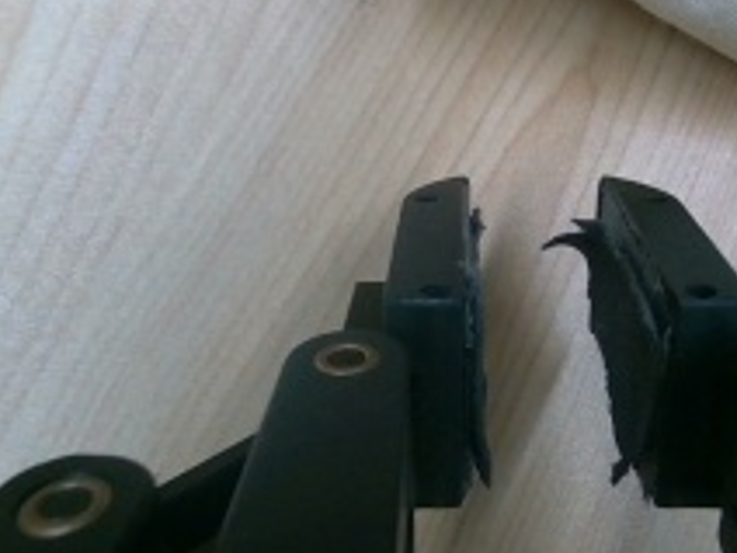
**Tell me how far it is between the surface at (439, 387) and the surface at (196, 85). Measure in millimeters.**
72

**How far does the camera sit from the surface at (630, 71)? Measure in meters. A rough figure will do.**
0.12

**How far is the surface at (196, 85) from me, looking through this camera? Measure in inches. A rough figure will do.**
5

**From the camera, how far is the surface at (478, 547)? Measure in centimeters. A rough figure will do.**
11

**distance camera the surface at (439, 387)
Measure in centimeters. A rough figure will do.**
8

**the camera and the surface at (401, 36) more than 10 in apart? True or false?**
False.

